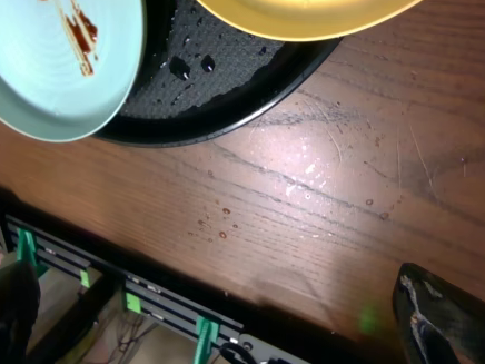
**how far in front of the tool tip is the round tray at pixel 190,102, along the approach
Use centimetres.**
18.0

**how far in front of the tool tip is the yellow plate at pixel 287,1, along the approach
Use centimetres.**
13.4

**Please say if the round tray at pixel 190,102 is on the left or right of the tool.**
left

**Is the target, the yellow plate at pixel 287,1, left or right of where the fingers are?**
right

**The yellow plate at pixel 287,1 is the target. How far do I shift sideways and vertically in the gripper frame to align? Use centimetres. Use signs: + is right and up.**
3.9, 6.9

